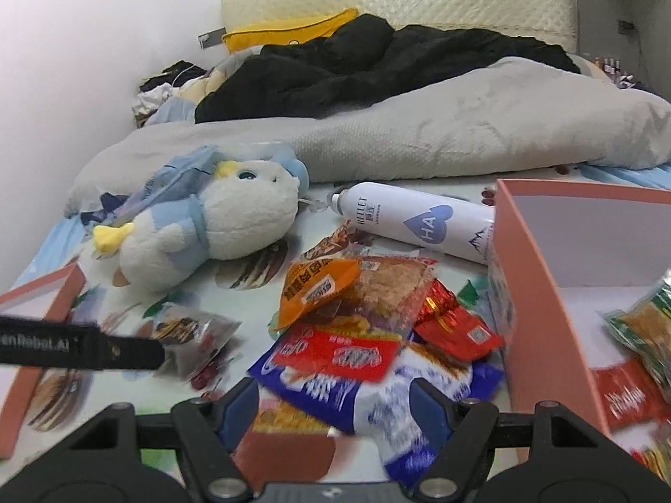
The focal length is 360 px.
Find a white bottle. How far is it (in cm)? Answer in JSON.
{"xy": [455, 227], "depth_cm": 33.2}
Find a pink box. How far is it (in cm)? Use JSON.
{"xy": [579, 251], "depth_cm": 27.7}
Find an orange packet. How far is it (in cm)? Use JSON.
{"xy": [313, 282], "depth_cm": 30.5}
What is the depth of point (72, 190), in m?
0.691
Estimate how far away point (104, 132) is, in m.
1.276
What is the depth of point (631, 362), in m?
0.223
